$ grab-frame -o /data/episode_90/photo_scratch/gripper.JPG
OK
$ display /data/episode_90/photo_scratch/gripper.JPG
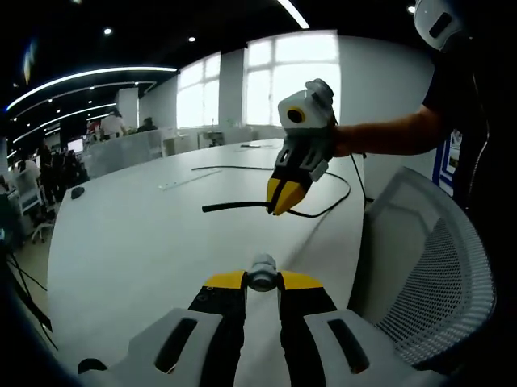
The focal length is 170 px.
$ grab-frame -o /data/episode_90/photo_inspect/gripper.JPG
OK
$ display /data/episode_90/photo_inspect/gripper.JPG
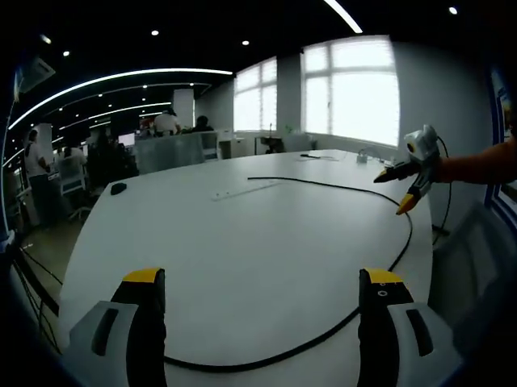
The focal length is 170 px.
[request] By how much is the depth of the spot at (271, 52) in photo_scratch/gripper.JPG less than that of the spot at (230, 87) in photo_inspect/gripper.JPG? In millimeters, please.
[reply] 2169mm.
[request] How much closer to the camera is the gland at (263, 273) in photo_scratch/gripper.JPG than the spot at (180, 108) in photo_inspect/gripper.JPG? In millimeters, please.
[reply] 4966mm.
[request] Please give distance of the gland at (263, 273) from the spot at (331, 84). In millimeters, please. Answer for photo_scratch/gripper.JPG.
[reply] Approximately 2783mm.
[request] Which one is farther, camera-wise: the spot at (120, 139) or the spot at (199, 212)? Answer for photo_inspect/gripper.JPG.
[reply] The spot at (120, 139).
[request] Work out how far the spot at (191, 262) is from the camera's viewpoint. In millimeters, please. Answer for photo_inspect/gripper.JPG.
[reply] Approximately 261mm.
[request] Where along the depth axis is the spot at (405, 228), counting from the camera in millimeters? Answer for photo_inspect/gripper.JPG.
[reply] Approximately 334mm.
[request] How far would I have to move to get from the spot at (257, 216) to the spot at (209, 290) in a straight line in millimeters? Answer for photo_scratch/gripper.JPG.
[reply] Approximately 310mm.
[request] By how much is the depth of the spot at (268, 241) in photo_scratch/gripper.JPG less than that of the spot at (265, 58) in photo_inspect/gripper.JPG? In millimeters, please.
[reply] 2845mm.
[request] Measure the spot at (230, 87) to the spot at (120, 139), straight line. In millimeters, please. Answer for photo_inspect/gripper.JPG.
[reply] Approximately 3580mm.
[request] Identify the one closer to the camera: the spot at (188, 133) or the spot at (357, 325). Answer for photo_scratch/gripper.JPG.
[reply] The spot at (357, 325).
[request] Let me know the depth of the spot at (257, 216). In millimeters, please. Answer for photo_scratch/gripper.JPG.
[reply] Approximately 388mm.
